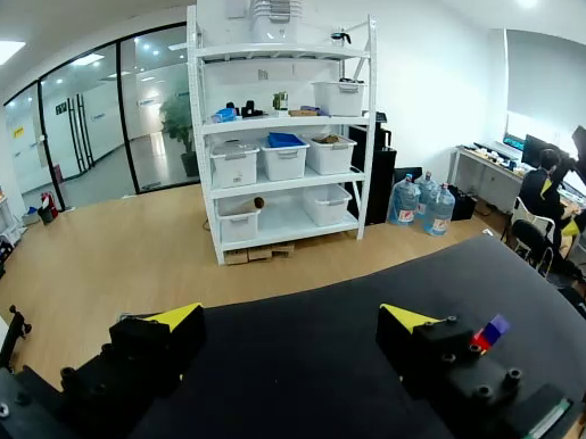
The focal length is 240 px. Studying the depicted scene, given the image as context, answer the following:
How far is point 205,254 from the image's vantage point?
173.3 centimetres

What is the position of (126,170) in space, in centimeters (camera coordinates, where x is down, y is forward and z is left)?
(-64.2, 250.9, 214.1)

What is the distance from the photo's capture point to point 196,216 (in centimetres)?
221.6

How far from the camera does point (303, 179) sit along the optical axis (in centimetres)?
152.0

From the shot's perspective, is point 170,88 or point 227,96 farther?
point 170,88

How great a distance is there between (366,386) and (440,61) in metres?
2.734

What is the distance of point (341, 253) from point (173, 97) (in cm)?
245.6

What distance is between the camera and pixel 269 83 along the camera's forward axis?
61.72 inches

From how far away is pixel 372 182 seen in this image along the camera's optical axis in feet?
6.062

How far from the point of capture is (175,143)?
8.384ft

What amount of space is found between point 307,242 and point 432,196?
1.158 m

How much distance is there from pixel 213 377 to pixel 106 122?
3.168 m

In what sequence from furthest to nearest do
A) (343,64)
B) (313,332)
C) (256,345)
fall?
(343,64) → (313,332) → (256,345)

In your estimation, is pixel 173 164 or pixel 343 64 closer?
pixel 343 64

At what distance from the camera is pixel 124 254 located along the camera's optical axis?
1.666m

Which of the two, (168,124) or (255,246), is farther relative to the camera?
(168,124)

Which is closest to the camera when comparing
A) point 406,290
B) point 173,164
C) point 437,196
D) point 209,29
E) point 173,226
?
point 406,290

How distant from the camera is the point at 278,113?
1.413m

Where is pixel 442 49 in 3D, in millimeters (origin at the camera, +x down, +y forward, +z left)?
(-1757, 1642, -1548)

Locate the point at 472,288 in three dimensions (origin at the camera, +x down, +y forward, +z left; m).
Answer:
(0.177, 0.473, -0.466)

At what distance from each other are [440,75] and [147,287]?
3206 millimetres

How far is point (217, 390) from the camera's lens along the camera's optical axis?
30.2 centimetres

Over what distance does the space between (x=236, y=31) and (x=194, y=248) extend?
1689 mm
